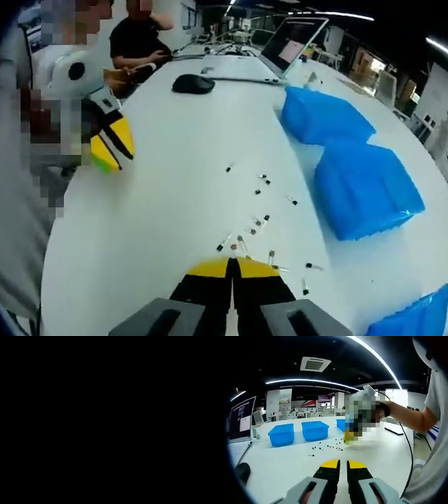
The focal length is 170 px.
**Question:** I'd like the distance from the camera to the spot at x=158, y=97. Use a full sentence.
**Answer:** The depth of the spot at x=158, y=97 is 13.7 in.

**Question:** Is the spot at x=332, y=270 at less than 2 in from the camera?
**Answer:** no

**Question:** Depth difference? the spot at x=126, y=218 vs. the spot at x=225, y=267. Use a full sentence.
**Answer:** With the spot at x=225, y=267 set to zero depth, the spot at x=126, y=218 sits at 2.7 in.

